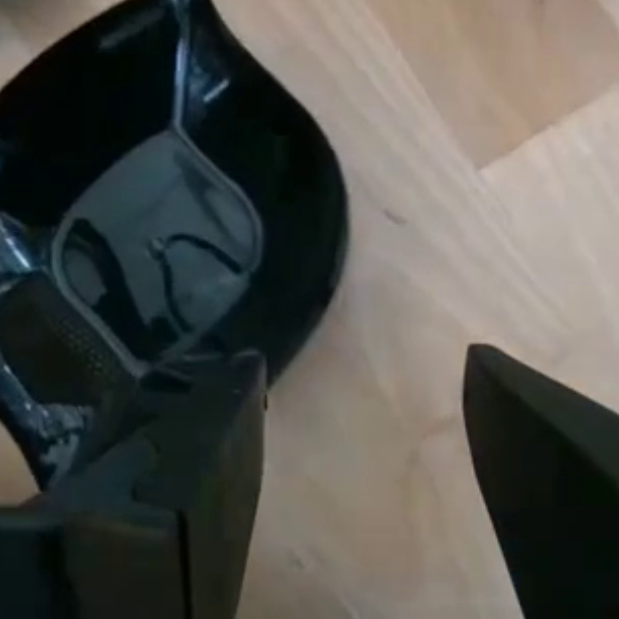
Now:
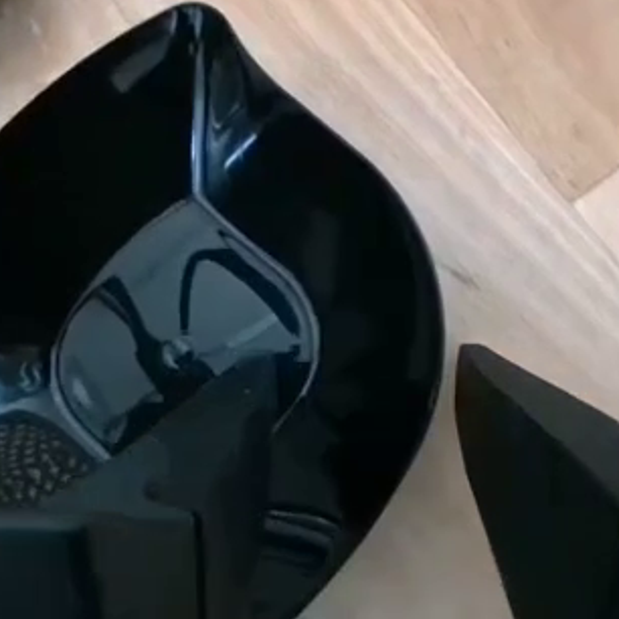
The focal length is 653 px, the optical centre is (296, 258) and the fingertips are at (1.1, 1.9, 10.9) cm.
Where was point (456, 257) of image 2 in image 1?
[388, 201]
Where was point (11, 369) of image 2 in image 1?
[35, 243]
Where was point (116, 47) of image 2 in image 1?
[125, 7]
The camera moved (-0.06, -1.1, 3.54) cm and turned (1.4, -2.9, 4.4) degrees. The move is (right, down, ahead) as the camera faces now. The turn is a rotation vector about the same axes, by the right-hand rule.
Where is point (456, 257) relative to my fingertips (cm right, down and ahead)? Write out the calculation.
Same point in image 1: (388, 201)
Lens distortion: small
Corrected for the turn = (388, 201) rotated by (-1.4, 2.9, -4.4) degrees = (418, 208)
Disparity in y = 208 - 257 = -49 px
Pixels from centre = 208 - 258 = -50 px
Depth = (focal length * move down - pixels from centre * move ahead) / disparity = (653 * (-1.1) - (-50) * 3.54) / (-49) = (-718.3 - (-177)) / (-49) = -541.3 / (-49) = 11.0 cm
Right of the camera = (x - centre x) * depth / focal length = (456 - 296) * 11.0 / 653 = 2.7 cm
Down from the camera = (y - centre y) * depth / focal length = (257 - 258) * 11.0 / 653 = 0.0 cm
From the fingertips = (right, down, depth) - fingertips = (2.7, 0.0, 11.0) - (1.1, 1.9, 10.9) = (1.6, -1.9, 0.1) cm
Between the fingers? maybe
